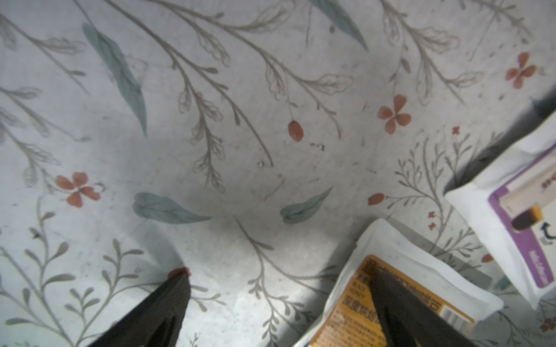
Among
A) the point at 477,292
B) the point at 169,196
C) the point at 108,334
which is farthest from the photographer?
the point at 477,292

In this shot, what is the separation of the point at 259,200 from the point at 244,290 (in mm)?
48

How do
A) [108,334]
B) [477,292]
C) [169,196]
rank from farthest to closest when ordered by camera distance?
[477,292]
[169,196]
[108,334]

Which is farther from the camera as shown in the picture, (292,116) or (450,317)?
(450,317)

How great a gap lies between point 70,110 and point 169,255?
0.214 ft

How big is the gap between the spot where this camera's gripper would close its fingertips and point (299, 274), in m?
0.012

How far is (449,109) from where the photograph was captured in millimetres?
82

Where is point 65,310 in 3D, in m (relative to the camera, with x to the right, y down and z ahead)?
(-0.103, 0.062, 0.094)

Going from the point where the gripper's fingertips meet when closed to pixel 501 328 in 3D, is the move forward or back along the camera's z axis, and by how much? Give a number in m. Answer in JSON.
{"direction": "forward", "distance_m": 0.034}

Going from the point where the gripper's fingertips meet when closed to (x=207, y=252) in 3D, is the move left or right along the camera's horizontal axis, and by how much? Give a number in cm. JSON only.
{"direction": "left", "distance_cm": 3.3}

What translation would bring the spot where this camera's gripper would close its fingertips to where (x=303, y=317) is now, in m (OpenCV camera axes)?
(0.014, 0.025, 0.014)

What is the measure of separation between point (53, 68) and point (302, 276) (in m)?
0.127

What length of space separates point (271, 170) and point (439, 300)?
0.389 ft

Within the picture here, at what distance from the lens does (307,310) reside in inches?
4.27

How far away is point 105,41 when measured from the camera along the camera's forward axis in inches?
2.56

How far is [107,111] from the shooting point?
71 millimetres

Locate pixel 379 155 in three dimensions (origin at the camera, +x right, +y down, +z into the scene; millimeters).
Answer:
(45, -7, 86)

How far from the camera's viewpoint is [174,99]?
0.237ft

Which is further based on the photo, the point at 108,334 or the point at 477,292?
the point at 477,292

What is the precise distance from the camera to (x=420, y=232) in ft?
0.328

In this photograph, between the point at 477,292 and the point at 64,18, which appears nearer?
the point at 64,18

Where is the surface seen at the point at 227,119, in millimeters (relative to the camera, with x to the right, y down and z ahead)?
(-20, -20, 76)

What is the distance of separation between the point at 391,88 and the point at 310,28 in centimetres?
3.9

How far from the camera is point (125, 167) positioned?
78 mm

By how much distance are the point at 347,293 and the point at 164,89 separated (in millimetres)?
121

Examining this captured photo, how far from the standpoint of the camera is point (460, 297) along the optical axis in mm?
113

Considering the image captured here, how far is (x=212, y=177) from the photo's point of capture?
0.268 feet
